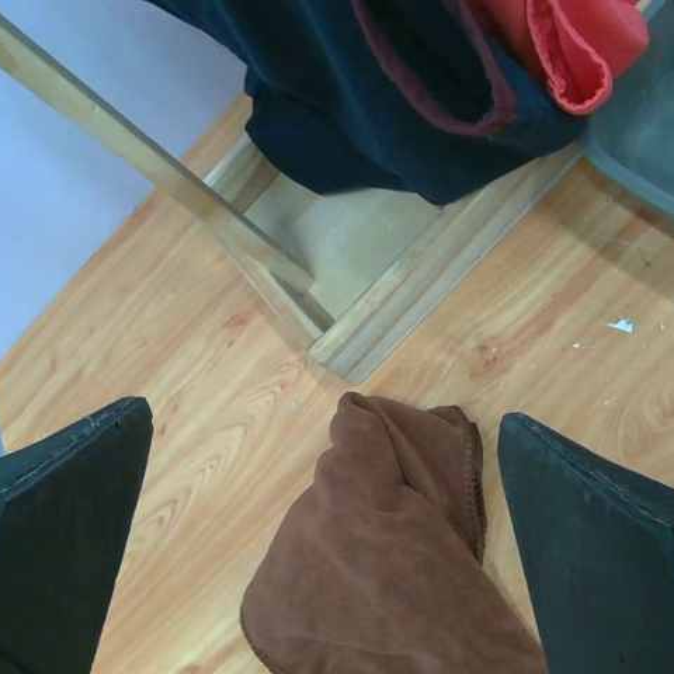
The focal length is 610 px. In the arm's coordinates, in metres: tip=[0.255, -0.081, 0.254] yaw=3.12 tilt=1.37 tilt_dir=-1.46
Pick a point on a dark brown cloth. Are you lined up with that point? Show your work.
Dark brown cloth: at (374, 600)
Where the gripper would land if lowered vertically: (559, 546)
Offset right in the image ≈ -0.088 m
Offset up in the image ≈ -0.029 m
Image right, in the arm's axes = (cos(yaw), sin(yaw)) = (cos(3.12), sin(3.12)) = (-1.000, 0.022)
Image up, in the arm's axes = (-sin(yaw), cos(yaw)) = (-0.022, -1.000)
Move = offset right × image right + offset up × image up = -0.088 × (-1.000, 0.022) + (-0.029) × (-0.022, -1.000) = (0.089, 0.027) m
Target = tip + move = (0.255, -0.081) + (0.089, 0.027) = (0.344, -0.054) m
Length of the move = √(0.089² + 0.027²) = 0.093 m
Lined up (within 0.02 m)? 0.093 ≥ 0.02, so no
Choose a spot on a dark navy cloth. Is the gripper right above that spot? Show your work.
Dark navy cloth: at (452, 106)
Where the gripper would land if lowered vertically: (559, 546)
Offset right in the image ≈ 0.024 m (measured parallel to the ground, though from here the point appears left of the landing spot)
Offset up in the image ≈ 0.144 m
Image right, in the arm's axes = (cos(yaw), sin(yaw)) = (cos(3.12), sin(3.12)) = (-1.000, 0.022)
Image up, in the arm's axes = (-sin(yaw), cos(yaw)) = (-0.022, -1.000)
Move = offset right × image right + offset up × image up = 0.024 × (-1.000, 0.022) + 0.144 × (-0.022, -1.000) = (-0.027, -0.143) m
Target = tip + move = (0.255, -0.081) + (-0.027, -0.143) = (0.228, -0.224) m
Length of the move = √((-0.027)² + (-0.143)²) = 0.146 m
Lined up (within 0.02 m)? 0.146 ≥ 0.02, so no
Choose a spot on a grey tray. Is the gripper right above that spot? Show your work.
Grey tray: at (639, 139)
Where the gripper would land if lowered vertically: (559, 546)
Offset right in the image ≈ 0.090 m
Offset up in the image ≈ 0.242 m
Image right, in the arm's axes = (cos(yaw), sin(yaw)) = (cos(3.12), sin(3.12)) = (-1.000, 0.022)
Image up, in the arm's axes = (-sin(yaw), cos(yaw)) = (-0.022, -1.000)
Move = offset right × image right + offset up × image up = 0.090 × (-1.000, 0.022) + 0.242 × (-0.022, -1.000) = (-0.095, -0.240) m
Target = tip + move = (0.255, -0.081) + (-0.095, -0.240) = (0.160, -0.321) m
Length of the move = √((-0.095)² + (-0.240)²) = 0.258 m
Lined up (within 0.02 m)? 0.258 ≥ 0.02, so no
